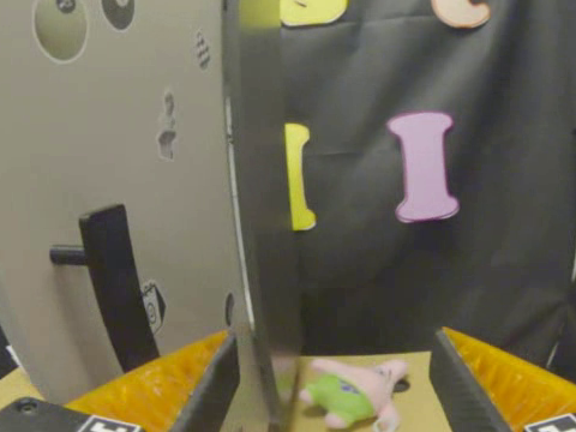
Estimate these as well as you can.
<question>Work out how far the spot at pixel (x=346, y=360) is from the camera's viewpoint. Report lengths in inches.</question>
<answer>37 inches</answer>
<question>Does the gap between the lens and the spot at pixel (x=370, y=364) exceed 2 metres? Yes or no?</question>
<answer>No</answer>
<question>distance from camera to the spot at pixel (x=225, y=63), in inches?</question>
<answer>18 inches</answer>
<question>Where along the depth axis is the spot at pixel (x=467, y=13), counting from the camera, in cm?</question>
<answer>84 centimetres</answer>
